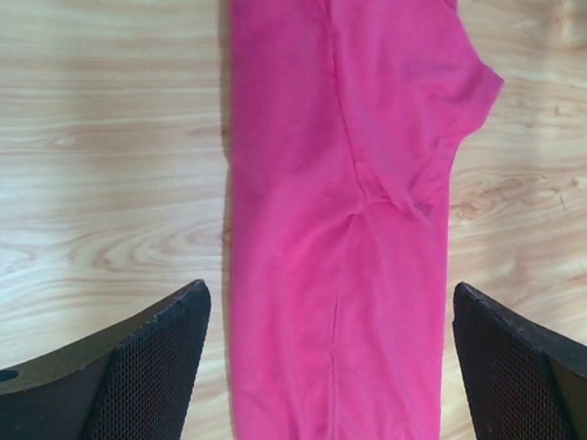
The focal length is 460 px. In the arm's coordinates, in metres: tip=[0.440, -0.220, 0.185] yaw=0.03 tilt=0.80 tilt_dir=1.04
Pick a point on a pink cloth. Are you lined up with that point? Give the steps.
Pink cloth: pixel (363, 84)
Going straight down, the gripper lands at: (206, 215)
Error right in the image ≈ 0.110 m
Error up in the image ≈ 0.085 m
Image right, in the arm's axes = (cos(yaw), sin(yaw)) = (cos(0.03), sin(0.03)) = (1.000, 0.030)
Image up, in the arm's axes = (-sin(yaw), cos(yaw)) = (-0.030, 1.000)
Move = error right * image right + error up * image up = 0.110 * (1.000, 0.030) + 0.085 * (-0.030, 1.000) = (0.107, 0.088) m
Goal = tip + move = (0.440, -0.220) + (0.107, 0.088) = (0.547, -0.132) m
Length of the move = sqrt(0.107^2 + 0.088^2) = 0.139 m
Lined up (within 0.02 m)? 0.139 >= 0.02, so no
